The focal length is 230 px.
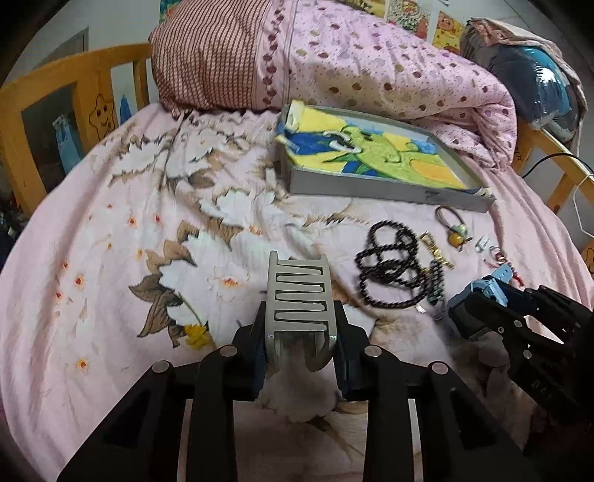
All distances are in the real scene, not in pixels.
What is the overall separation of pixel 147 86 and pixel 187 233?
0.554 metres

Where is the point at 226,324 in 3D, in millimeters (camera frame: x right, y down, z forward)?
(-49, 51, 144)

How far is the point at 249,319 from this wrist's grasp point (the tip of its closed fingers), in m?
0.040

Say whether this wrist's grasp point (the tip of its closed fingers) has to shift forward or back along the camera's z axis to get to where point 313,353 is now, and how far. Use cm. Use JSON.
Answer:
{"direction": "back", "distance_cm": 3.1}

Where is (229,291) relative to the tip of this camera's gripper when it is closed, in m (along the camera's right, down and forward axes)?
(-0.050, -0.004, 0.028)

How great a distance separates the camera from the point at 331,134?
0.371 metres

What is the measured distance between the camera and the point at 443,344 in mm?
144

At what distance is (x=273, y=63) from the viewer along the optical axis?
0.307 meters

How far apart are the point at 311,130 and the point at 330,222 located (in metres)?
0.240

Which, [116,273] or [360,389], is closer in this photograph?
[360,389]

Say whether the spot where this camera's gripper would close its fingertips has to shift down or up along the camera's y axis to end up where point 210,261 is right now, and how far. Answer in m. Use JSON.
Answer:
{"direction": "up", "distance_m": 0.025}

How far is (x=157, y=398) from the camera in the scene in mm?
47

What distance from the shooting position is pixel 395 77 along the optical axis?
0.312 metres

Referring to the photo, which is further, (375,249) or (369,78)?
(369,78)

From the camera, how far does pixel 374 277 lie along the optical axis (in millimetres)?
181

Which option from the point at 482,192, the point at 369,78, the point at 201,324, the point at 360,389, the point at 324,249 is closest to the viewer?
the point at 360,389

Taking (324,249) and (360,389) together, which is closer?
(360,389)

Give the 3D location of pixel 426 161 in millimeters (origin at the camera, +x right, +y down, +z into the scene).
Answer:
(248, -173, 368)

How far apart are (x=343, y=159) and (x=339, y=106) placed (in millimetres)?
182

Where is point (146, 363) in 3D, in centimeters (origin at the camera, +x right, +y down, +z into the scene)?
(-9.9, 7.4, 11.0)

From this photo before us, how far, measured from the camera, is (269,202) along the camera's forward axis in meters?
0.213

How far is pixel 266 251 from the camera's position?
173 millimetres

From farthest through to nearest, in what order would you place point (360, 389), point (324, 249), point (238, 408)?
point (324, 249)
point (238, 408)
point (360, 389)

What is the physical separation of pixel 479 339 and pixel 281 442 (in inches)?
6.09

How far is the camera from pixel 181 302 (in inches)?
5.73

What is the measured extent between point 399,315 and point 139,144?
43.6cm

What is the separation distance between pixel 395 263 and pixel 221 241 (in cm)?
15.0
